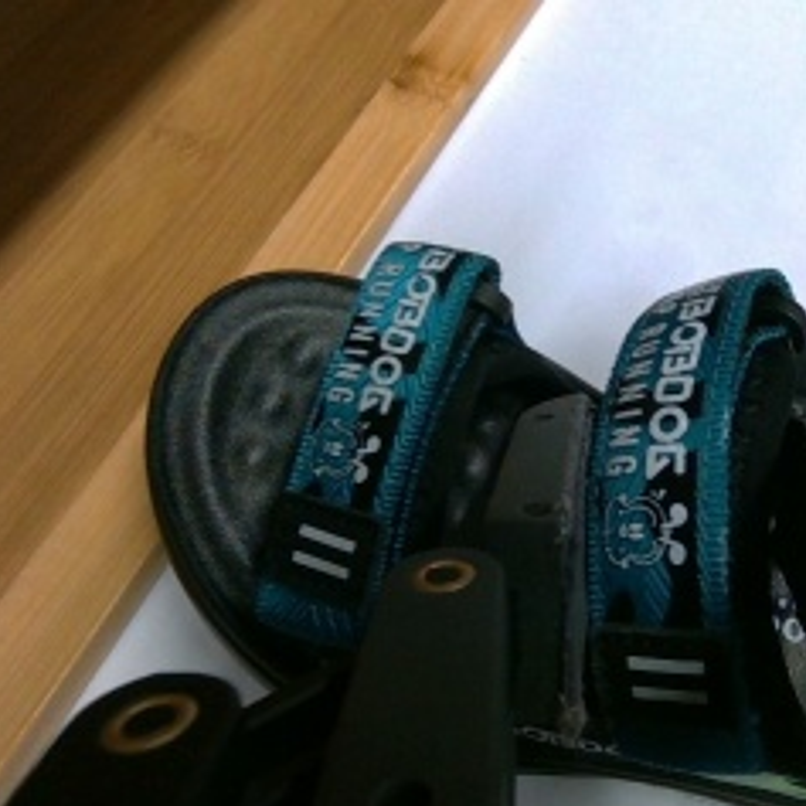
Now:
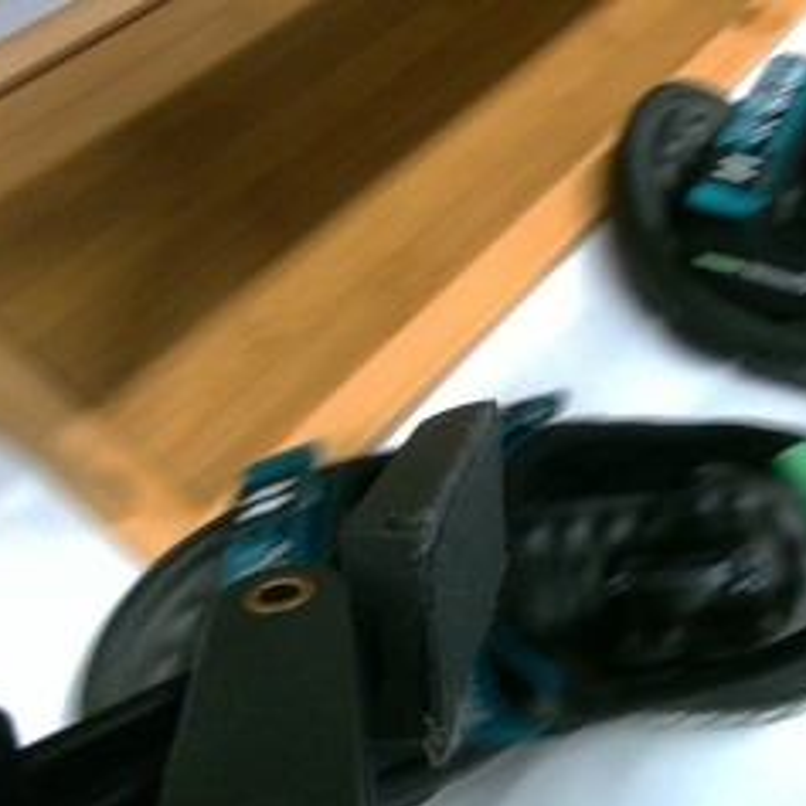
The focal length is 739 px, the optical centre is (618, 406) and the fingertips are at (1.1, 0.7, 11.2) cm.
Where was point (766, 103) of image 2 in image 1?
[368, 390]
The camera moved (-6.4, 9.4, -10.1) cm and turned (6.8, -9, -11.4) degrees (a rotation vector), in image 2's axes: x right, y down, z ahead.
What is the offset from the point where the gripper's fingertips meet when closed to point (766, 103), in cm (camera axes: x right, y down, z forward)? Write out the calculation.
In image 1: (368, 390)
Lens distortion: small
With the camera's turn undone = (368, 390) rotated by (-6.8, 9, 11.4) degrees = (490, 440)
Disparity in y = 440 - 103 = 337 px
Pixels from centre = 440 - 406 = 34 px
Depth = (focal length * move down - pixels from centre * move ahead) / disparity = (739 * 9.4 - 34 * (-10.1)) / 337 = (6946.6 - (-343.4)) / 337 = 7290 / 337 = 21.6 cm
Right of the camera = (x - centre x) * depth / focal length = (766 - 618) * 21.6 / 739 = 4.3 cm
Down from the camera = (y - centre y) * depth / focal length = (103 - 406) * 21.6 / 739 = -8.9 cm
From the fingertips = (right, down, depth) - fingertips = (4.3, -8.9, 21.6) - (1.1, 0.7, 11.2) = (3.2, -9.6, 10.4) cm
If I closed now, would that point be between the fingertips? no
